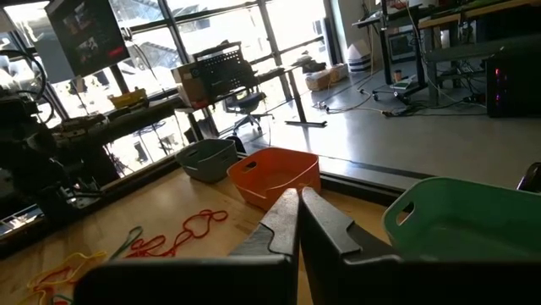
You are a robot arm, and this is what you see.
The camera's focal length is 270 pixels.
Measuring sideways from the green basket at column 472, row 221, which edge of the frame, right or left, could a ruler reach only in the longest distance?
Options: left | right
left
For the part of the green basket at column 472, row 221 to be deleted by the crop, which half of the frame should be trimmed off, left or right?
Options: right | left
right
